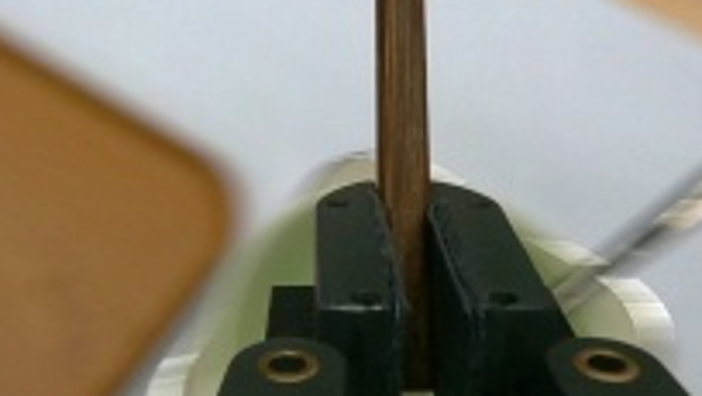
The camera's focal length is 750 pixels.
Compared with the surface at [67, 32], is the surface at [359, 335] closer to the camera? Yes or no?
Yes

How far is the surface at [77, 146] from where the picture was taken? Report lengths in cm.
30.8 cm

The surface at [559, 25] or the surface at [146, 198]: which one is nearer the camera?
The surface at [146, 198]

